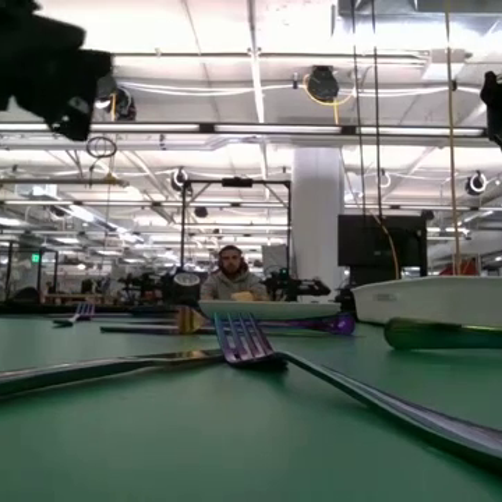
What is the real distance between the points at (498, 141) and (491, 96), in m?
0.034
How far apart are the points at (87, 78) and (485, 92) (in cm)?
24.7
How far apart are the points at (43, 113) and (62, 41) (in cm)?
7.9
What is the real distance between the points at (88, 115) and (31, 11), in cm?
8.4
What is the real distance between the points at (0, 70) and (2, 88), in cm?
6.1
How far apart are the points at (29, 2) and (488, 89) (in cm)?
33.7
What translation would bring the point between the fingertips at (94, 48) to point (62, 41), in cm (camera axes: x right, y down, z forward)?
-1.3, 0.3, -1.5
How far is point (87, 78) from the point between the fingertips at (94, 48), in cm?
2.6
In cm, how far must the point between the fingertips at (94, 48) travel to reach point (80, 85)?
3.4
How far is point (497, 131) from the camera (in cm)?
23.9
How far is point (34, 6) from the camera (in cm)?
35.5
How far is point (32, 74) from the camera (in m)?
0.332
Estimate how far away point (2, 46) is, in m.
0.272
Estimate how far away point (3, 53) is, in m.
0.271
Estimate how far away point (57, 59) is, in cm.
31.7
